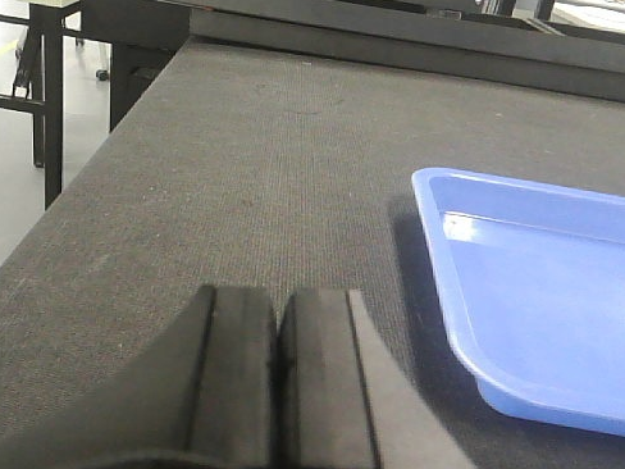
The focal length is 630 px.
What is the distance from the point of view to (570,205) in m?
0.52

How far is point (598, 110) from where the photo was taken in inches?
35.73

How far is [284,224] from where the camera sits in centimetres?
47.3

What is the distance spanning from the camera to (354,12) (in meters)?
0.92

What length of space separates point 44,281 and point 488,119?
0.59m

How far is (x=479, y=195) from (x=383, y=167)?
109 mm

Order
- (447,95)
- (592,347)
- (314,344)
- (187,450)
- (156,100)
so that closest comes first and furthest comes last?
(187,450) → (314,344) → (592,347) → (156,100) → (447,95)

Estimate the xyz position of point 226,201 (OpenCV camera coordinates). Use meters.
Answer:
(-0.067, -0.025, 0.490)

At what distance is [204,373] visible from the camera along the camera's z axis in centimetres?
8.5

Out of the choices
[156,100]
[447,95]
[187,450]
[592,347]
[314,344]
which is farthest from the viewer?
[447,95]

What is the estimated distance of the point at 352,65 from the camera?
0.93m

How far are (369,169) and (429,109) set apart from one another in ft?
0.78

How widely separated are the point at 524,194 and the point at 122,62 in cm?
78.6

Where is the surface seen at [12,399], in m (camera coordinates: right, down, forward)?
(-0.134, 0.073, 0.282)

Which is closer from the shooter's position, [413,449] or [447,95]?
[413,449]

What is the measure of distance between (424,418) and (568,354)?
13.30 inches

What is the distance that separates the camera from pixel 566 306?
43.9 cm

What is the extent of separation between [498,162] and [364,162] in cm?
15.5

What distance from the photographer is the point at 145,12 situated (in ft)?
3.27

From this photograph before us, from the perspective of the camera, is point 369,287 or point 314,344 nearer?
point 314,344

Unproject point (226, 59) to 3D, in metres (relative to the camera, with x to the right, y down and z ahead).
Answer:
(-0.119, -0.242, 0.863)

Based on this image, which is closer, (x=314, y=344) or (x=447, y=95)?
(x=314, y=344)

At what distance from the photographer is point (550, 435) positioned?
0.33m
